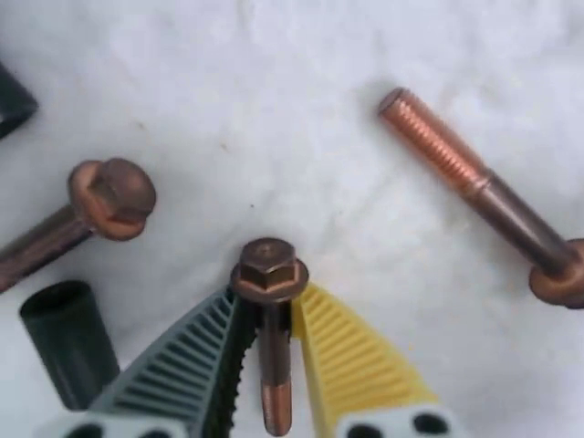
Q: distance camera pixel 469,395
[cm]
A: 13.9 cm
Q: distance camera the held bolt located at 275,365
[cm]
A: 11.9 cm
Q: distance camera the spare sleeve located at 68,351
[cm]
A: 11.5 cm
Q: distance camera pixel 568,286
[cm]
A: 10.5 cm
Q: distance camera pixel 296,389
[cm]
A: 13.8 cm
